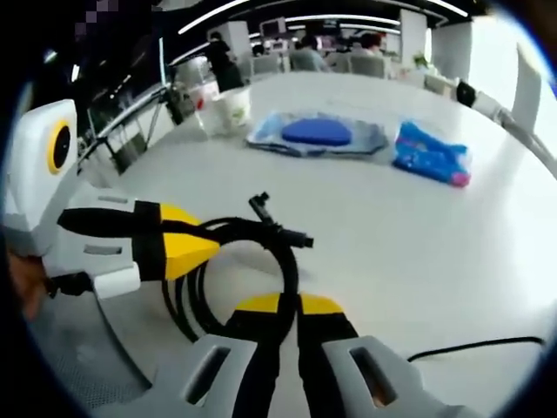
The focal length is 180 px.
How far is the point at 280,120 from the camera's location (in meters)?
0.309

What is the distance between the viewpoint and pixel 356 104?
0.374 m

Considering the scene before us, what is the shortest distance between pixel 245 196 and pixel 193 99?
10.01 inches

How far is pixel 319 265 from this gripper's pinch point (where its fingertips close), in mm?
26

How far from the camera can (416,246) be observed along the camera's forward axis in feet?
0.457

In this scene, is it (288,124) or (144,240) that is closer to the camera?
(144,240)

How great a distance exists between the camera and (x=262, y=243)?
0.147 metres

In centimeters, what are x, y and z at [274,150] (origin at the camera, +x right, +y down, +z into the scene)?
(-1.9, -9.2, 26.4)

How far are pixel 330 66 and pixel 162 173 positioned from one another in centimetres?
234.2

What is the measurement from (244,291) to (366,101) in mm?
501

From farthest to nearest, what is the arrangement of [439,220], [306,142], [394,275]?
[306,142], [439,220], [394,275]

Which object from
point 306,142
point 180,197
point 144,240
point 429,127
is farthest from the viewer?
point 429,127

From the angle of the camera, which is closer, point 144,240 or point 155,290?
point 144,240

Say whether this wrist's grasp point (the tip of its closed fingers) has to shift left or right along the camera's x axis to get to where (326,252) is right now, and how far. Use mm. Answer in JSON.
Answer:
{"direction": "right", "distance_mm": 22}

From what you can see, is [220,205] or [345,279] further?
[220,205]

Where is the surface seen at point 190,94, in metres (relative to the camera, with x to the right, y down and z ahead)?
(-0.192, -0.232, 0.271)

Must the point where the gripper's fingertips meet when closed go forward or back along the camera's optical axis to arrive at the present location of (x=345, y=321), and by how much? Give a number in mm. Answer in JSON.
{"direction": "back", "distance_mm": 59}

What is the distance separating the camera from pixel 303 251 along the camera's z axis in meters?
0.156

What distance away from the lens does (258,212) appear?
0.492 feet

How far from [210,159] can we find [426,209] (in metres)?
0.318

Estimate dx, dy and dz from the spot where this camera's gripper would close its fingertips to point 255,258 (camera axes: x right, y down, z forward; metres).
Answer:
(-0.039, -0.015, 0.030)

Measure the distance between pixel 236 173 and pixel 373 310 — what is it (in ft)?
0.732

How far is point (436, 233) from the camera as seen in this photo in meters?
0.143

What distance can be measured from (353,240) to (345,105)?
1.174ft

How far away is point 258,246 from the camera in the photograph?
16.4cm

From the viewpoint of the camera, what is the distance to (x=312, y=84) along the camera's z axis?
1.824 feet

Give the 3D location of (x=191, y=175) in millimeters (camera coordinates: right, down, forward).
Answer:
(-152, -58, 258)
